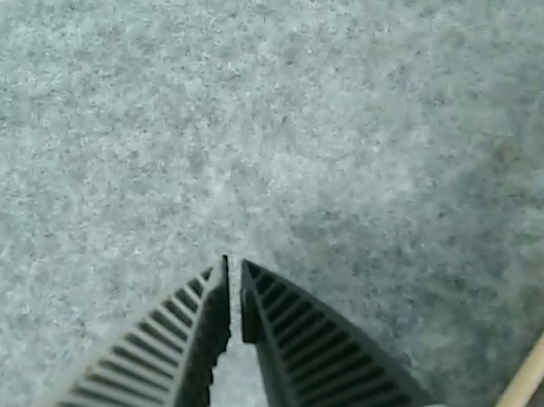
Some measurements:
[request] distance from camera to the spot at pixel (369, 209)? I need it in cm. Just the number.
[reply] 16
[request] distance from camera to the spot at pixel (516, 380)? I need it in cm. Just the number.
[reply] 14
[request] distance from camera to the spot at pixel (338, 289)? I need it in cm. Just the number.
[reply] 15
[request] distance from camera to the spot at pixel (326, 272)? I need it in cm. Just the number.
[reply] 16
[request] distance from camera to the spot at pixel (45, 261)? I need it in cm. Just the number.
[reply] 17
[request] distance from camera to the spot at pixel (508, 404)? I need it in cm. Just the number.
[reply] 14
